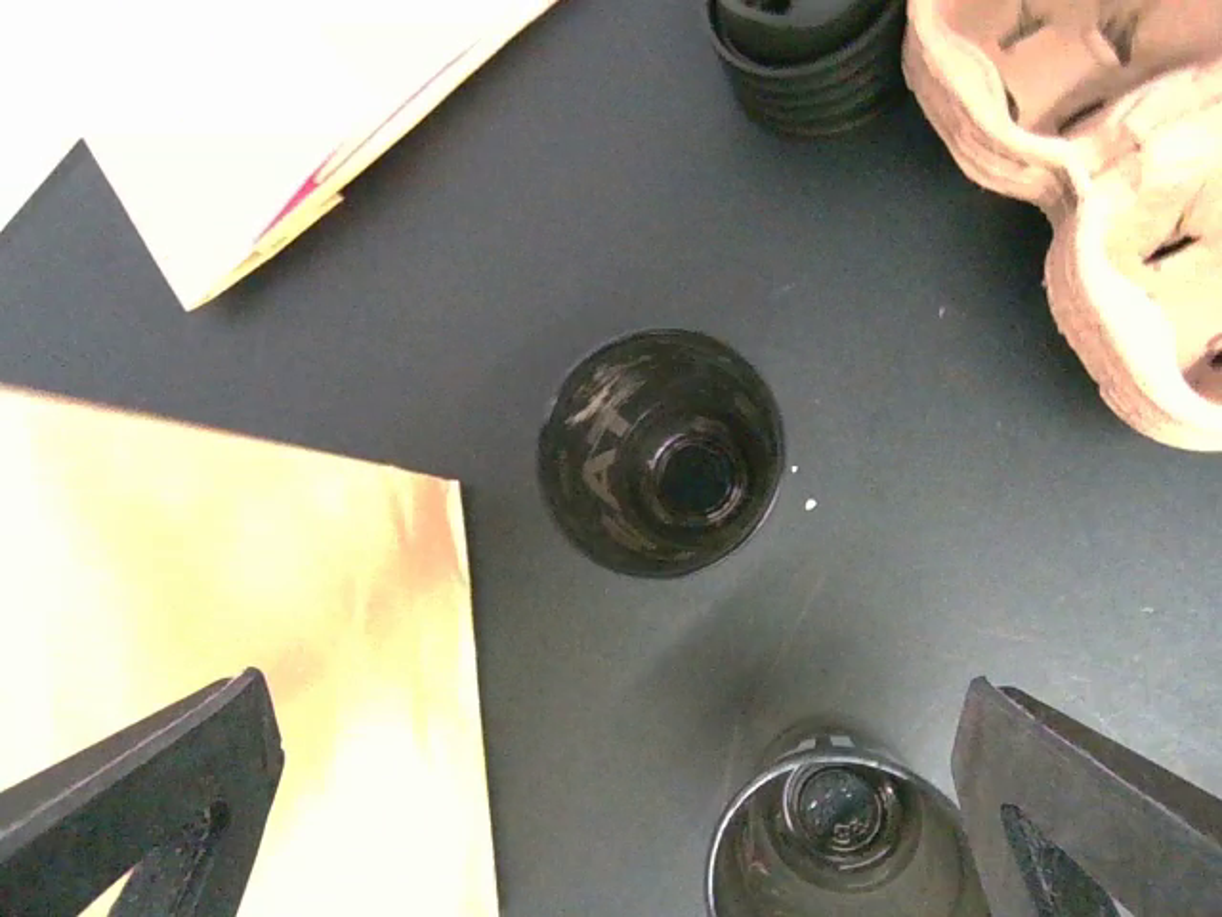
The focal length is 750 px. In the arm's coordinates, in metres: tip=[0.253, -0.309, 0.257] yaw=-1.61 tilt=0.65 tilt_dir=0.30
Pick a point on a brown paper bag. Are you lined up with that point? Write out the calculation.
Brown paper bag: at (210, 633)
Where the gripper would land if it went straight down: (757, 624)
Offset right in the picture ≈ -0.138 m
Offset up in the picture ≈ 0.004 m
Picture right, in the arm's axes = (cos(yaw), sin(yaw)) = (cos(-1.61), sin(-1.61)) = (-0.039, -0.999)
Picture up, in the arm's axes = (-sin(yaw), cos(yaw)) = (0.999, -0.039)
Move = offset right × picture right + offset up × picture up = -0.138 × (-0.039, -0.999) + 0.004 × (0.999, -0.039) = (0.009, 0.138) m
Target = tip + move = (0.253, -0.309) + (0.009, 0.138) = (0.262, -0.171) m
Length of the move = √(0.009² + 0.138²) = 0.138 m
Lined up (within 0.02 m)? 0.138 ≥ 0.02, so no
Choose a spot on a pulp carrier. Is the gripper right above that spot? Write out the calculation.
Pulp carrier: at (1089, 211)
Where the gripper would land if it went straight down: (757, 624)
Offset right in the picture ≈ 0.120 m
Offset up in the picture ≈ 0.143 m
Picture right, in the arm's axes = (cos(yaw), sin(yaw)) = (cos(-1.61), sin(-1.61)) = (-0.039, -0.999)
Picture up, in the arm's axes = (-sin(yaw), cos(yaw)) = (0.999, -0.039)
Move = offset right × picture right + offset up × picture up = 0.120 × (-0.039, -0.999) + 0.143 × (0.999, -0.039) = (0.138, -0.125) m
Target = tip + move = (0.253, -0.309) + (0.138, -0.125) = (0.391, -0.434) m
Length of the move = √(0.138² + (-0.125)²) = 0.186 m
Lined up (within 0.02 m)? 0.186 ≥ 0.02, so no
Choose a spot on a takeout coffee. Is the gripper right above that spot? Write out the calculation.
Takeout coffee: at (657, 476)
Where the gripper would land if it went straight down: (757, 624)
Offset right in the picture ≈ -0.045 m
Offset up in the picture ≈ 0.067 m
Picture right, in the arm's axes = (cos(yaw), sin(yaw)) = (cos(-1.61), sin(-1.61)) = (-0.039, -0.999)
Picture up, in the arm's axes = (-sin(yaw), cos(yaw)) = (0.999, -0.039)
Move = offset right × picture right + offset up × picture up = -0.045 × (-0.039, -0.999) + 0.067 × (0.999, -0.039) = (0.069, 0.042) m
Target = tip + move = (0.253, -0.309) + (0.069, 0.042) = (0.322, -0.267) m
Length of the move = √(0.069² + 0.042²) = 0.081 m
Lined up (within 0.02 m)? 0.081 ≥ 0.02, so no
